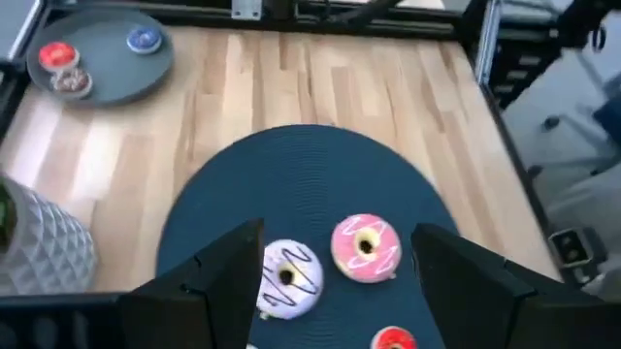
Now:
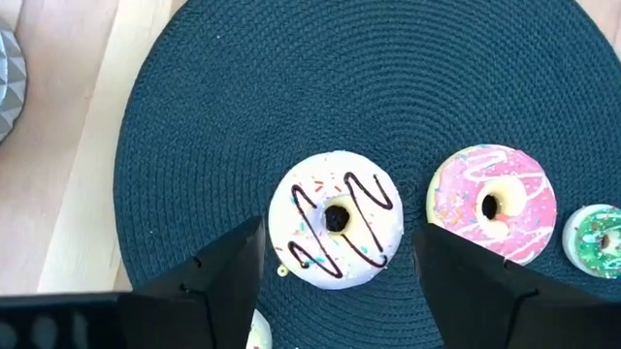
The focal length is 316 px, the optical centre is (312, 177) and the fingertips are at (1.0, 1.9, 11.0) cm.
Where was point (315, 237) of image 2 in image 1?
[276, 287]
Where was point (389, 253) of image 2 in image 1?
[317, 284]
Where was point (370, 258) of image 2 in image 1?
[307, 289]
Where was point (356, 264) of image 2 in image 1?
[301, 296]
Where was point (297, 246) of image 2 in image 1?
[267, 295]
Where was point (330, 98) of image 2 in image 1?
[270, 213]
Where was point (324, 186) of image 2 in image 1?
[273, 259]
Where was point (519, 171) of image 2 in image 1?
[369, 223]
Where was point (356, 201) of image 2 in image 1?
[292, 262]
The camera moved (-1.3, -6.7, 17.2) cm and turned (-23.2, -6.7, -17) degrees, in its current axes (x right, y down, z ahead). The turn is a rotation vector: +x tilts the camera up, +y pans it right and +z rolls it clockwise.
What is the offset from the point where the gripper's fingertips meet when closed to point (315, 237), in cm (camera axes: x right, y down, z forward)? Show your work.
Same point in image 1: (276, 287)
Lens distortion: small
With the camera's turn undone = (276, 287) rotated by (23.2, 6.7, 17) degrees = (304, 147)
Disparity in y = 147 - 237 = -90 px
Pixels from centre = 147 - 177 = -30 px
Depth = (focal length * move down - pixels from centre * move ahead) / disparity = (316 * (-6.7) - (-30) * 17.2) / (-90) = (-2117.2 - (-516)) / (-90) = -1601.2 / (-90) = 17.8 cm
Right of the camera = (x - centre x) * depth / focal length = (315 - 312) * 17.8 / 316 = 0.2 cm
Down from the camera = (y - centre y) * depth / focal length = (237 - 177) * 17.8 / 316 = 3.4 cm
Offset = (right, down, depth) - fingertips = (0.2, 3.4, 17.8) - (1.0, 1.9, 11.0) = (-0.8, 1.5, 6.8) cm
Between the fingers? no
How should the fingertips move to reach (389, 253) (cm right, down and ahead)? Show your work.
Same point in image 1: (317, 284)
Lens distortion: small
With the camera's turn undone = (317, 284) rotated by (23.2, 6.7, 17) degrees = (341, 156)
Disparity in y = 156 - 253 = -97 px
Pixels from centre = 156 - 177 = -21 px
Depth = (focal length * move down - pixels from centre * move ahead) / disparity = (316 * (-6.7) - (-21) * 17.2) / (-97) = (-2117.2 - (-361.2)) / (-97) = -1756 / (-97) = 18.1 cm
Right of the camera = (x - centre x) * depth / focal length = (389 - 312) * 18.1 / 316 = 4.4 cm
Down from the camera = (y - centre y) * depth / focal length = (253 - 177) * 18.1 / 316 = 4.4 cm
Offset = (right, down, depth) - fingertips = (4.4, 4.4, 18.1) - (1.0, 1.9, 11.0) = (3.4, 2.5, 7.1) cm
Between the fingers? no
